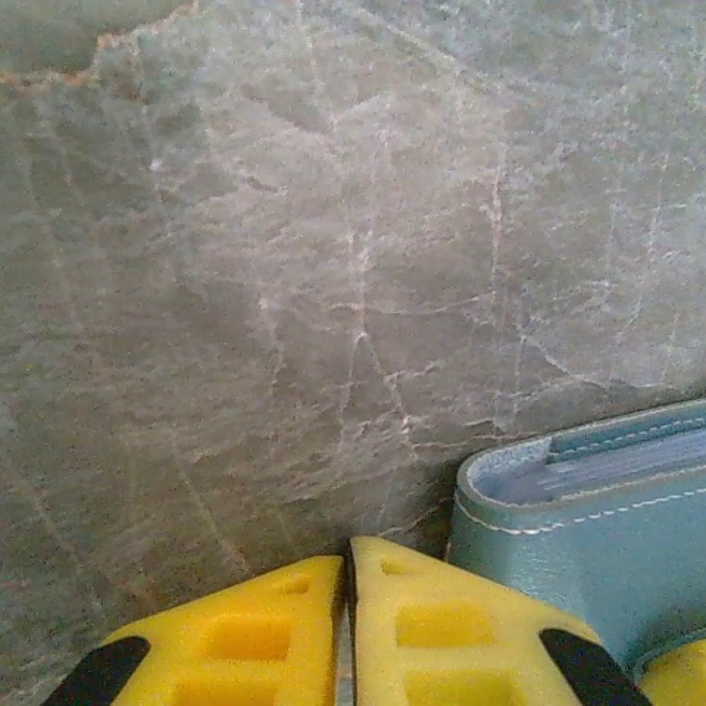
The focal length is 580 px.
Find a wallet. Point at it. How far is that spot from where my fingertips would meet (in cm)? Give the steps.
Where the fingertips would meet: at (344, 568), depth ≈ 9.4 cm
Wallet: at (633, 521), depth ≈ 9.2 cm
Forward = object depth - fingertip depth = 9.2 - 9.4 = -0.2 cm
Right of the fingertips ≈ 4.6 cm
Down from the fingertips ≈ -0.8 cm
Straight-line distance = sqrt(forward^2 + right^2 + down^2) = sqrt((-0.2)^2 + 4.6^2 + (-0.8)^2) = 4.7 cm
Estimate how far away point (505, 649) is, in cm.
6.0
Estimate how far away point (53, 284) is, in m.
0.063
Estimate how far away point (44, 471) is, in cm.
6.9
